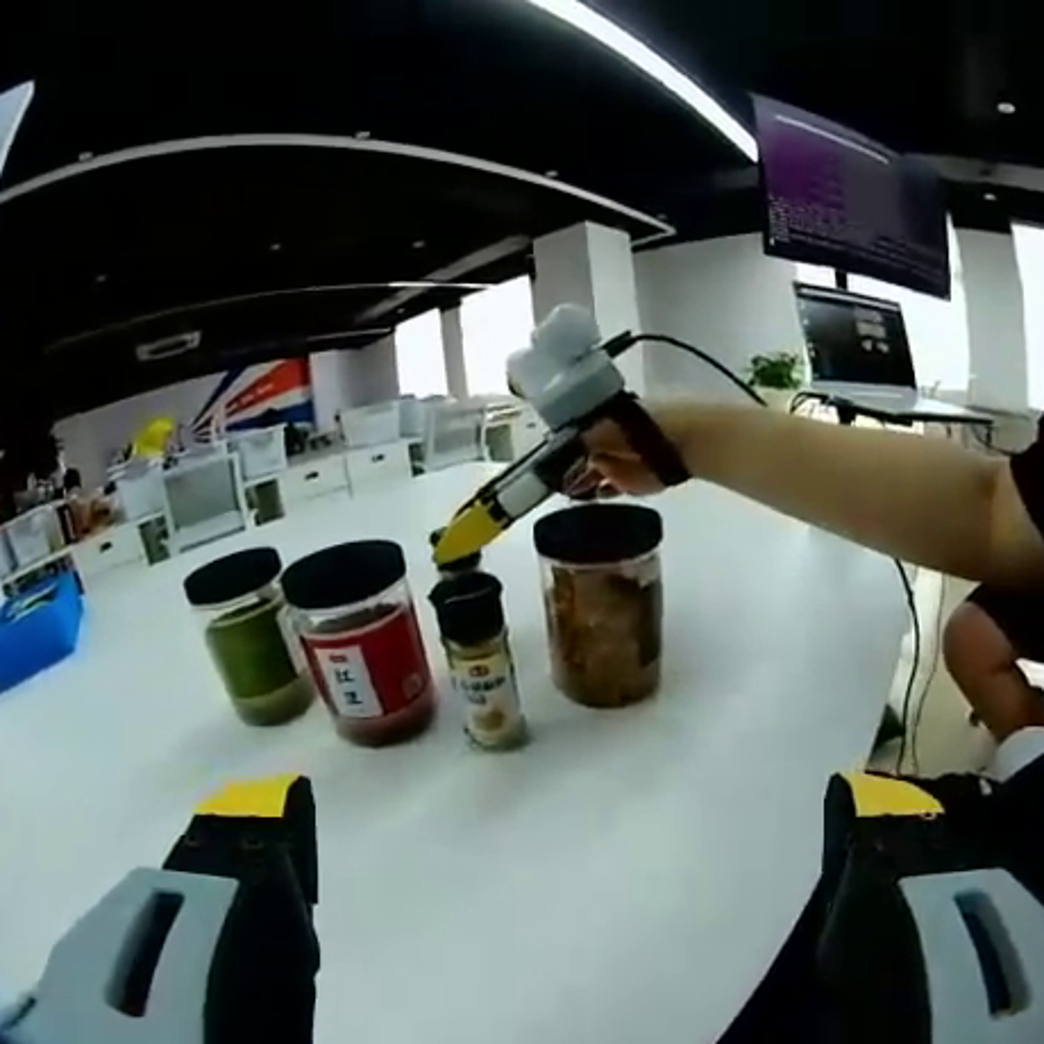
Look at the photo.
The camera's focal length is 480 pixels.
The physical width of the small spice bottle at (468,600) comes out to 36 mm.
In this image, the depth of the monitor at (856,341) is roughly 832 mm.
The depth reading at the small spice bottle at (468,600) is 252 mm.
